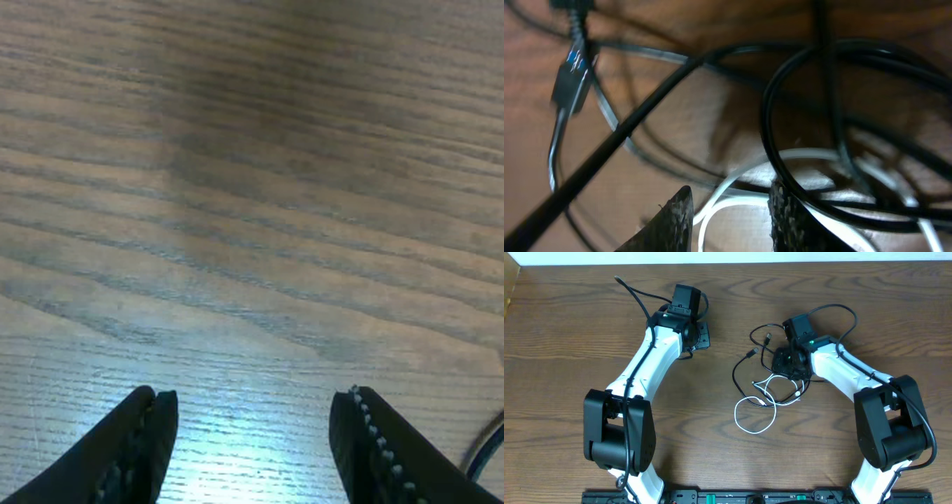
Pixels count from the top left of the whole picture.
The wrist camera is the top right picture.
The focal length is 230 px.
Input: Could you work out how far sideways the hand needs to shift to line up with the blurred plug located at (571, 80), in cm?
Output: Left 8.0 centimetres.
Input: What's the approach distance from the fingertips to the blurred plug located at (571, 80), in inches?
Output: 1.7 inches.
